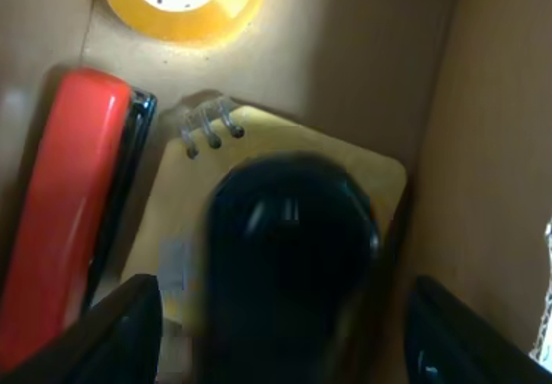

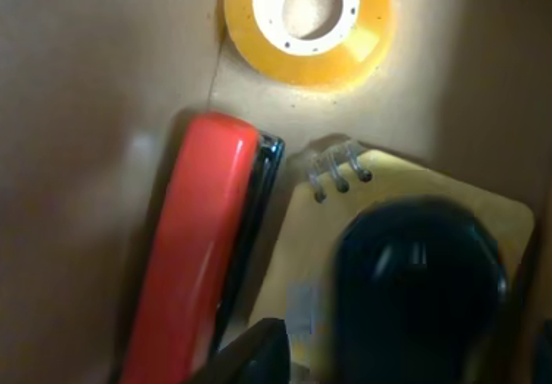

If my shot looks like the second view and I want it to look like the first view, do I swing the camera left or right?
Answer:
Right
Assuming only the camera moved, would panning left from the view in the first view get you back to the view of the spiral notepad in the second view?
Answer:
Yes
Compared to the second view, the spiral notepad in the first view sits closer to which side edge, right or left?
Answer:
Left
